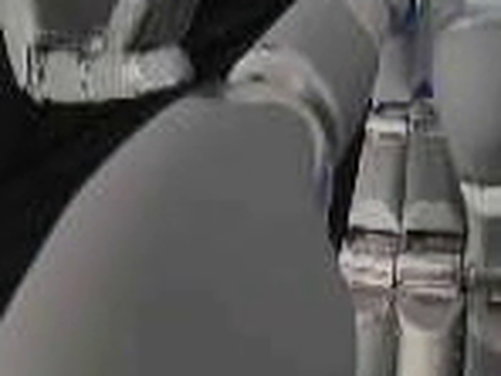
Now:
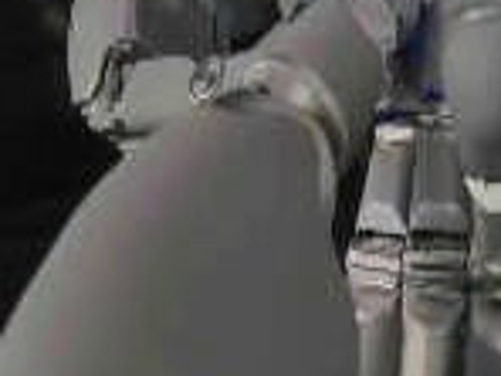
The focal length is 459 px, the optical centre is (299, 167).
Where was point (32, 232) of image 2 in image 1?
[31, 200]
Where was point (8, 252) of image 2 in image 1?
[12, 228]
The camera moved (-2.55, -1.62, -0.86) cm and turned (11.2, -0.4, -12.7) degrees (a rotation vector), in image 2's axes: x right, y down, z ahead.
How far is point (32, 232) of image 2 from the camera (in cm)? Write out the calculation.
Same point in image 1: (31, 200)
Lens distortion: too large to triangulate
Estimated depth: about 135.3 cm
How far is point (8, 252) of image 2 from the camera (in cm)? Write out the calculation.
Same point in image 1: (12, 228)
Lens distortion: too large to triangulate
Estimated depth: about 129.8 cm
